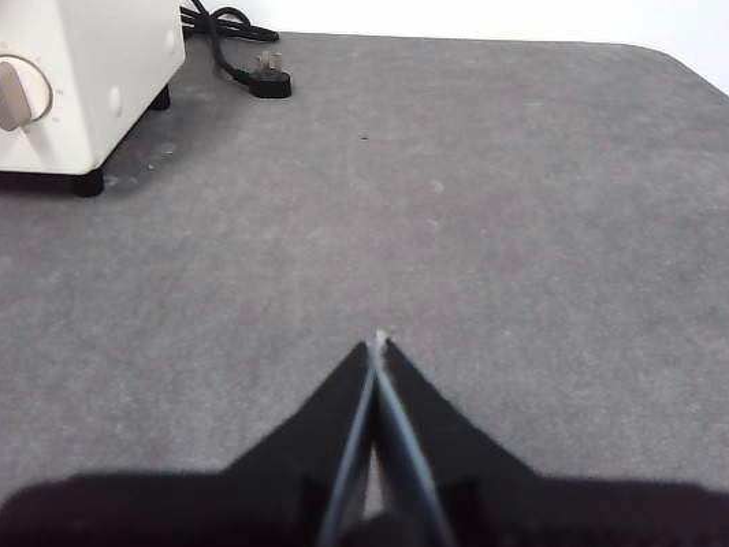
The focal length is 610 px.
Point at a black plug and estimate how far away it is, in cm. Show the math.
Pixel: (267, 84)
Edge pixels: (250, 74), (289, 74)
Size in pixels = 289 - 250 = 39 px
Real size ≈ 3.4 cm
Distance = focal length * real size / size in pixels = 610 * 3.4 / 39 = 53.2 cm
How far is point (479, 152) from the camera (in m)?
0.49
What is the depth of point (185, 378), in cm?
27.5
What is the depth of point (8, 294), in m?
0.31
